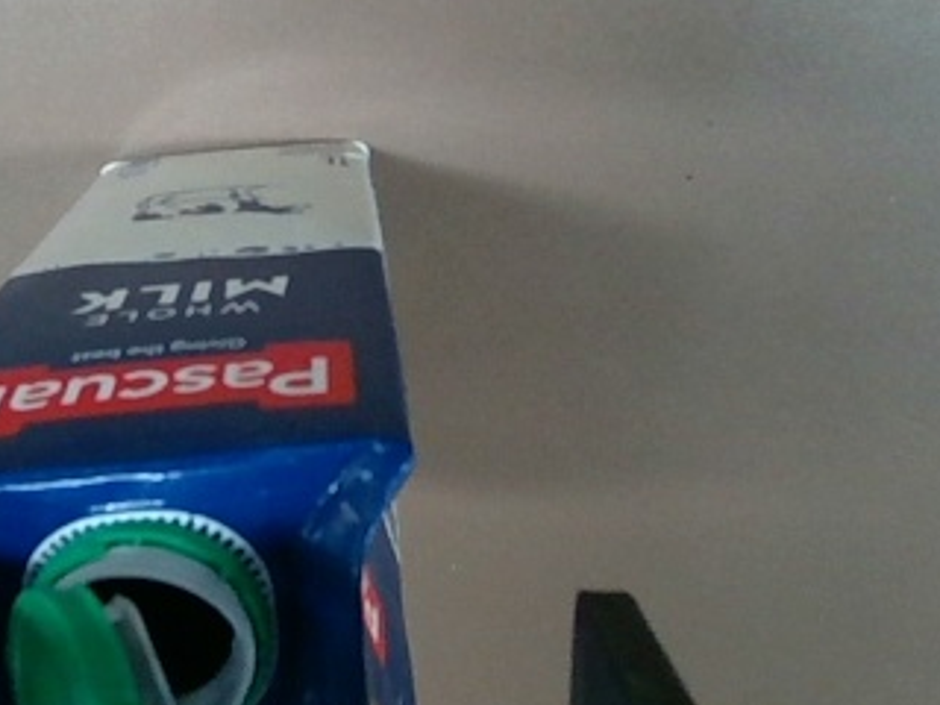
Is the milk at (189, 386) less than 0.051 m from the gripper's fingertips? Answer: yes
